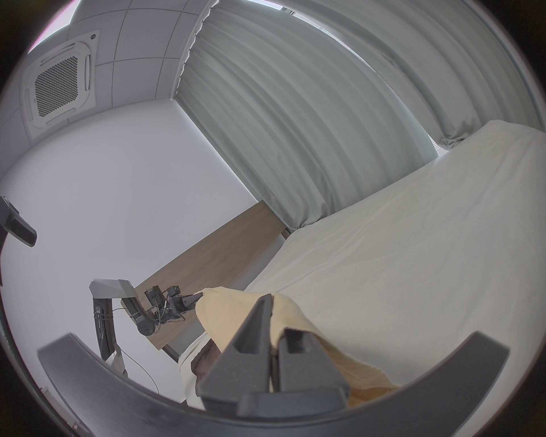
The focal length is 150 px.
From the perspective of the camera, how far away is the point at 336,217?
41.78 inches

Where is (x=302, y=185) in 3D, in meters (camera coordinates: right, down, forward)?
(0.269, -0.290, 1.272)

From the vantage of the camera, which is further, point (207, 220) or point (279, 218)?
point (279, 218)

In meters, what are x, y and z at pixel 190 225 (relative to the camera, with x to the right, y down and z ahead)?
(-0.675, 0.052, 1.120)

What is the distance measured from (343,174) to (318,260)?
691 millimetres

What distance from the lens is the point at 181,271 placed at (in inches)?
35.12

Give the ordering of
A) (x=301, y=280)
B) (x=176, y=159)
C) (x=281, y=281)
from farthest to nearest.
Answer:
(x=176, y=159) → (x=281, y=281) → (x=301, y=280)

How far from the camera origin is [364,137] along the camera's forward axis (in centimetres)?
80.6

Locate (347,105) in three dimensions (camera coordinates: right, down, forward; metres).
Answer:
(0.496, -0.737, 0.753)

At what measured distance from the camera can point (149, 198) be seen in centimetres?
99.7

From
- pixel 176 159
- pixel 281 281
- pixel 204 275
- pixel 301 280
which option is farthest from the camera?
pixel 176 159

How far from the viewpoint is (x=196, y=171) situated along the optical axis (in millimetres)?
1343

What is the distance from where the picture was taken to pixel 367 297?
32.7 cm

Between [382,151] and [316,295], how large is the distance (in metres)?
0.97

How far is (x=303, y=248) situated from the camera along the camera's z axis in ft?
3.23

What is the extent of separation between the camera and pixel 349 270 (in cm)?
48.6

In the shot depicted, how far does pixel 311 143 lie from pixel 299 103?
1.037 ft

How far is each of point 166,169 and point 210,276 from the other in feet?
3.47

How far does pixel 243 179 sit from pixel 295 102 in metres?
0.91

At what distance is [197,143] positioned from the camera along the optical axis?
4.839 feet

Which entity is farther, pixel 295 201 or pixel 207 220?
pixel 295 201

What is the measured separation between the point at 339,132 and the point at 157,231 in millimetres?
1509

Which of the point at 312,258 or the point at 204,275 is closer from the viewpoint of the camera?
the point at 312,258
